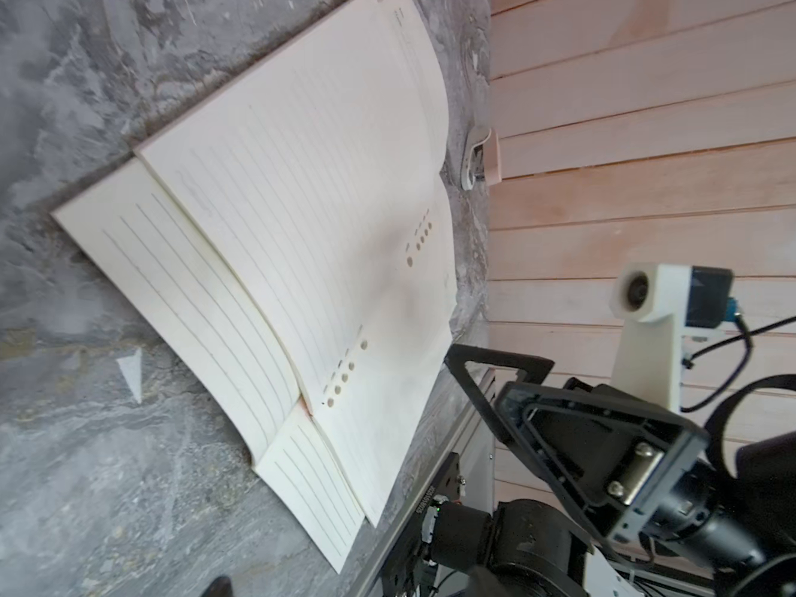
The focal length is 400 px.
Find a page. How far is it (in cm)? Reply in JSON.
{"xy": [124, 220], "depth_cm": 14.2}
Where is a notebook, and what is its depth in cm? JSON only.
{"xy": [268, 230], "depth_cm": 19.2}
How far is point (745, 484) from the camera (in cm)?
23.0
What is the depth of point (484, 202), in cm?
54.4
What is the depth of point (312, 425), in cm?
24.5
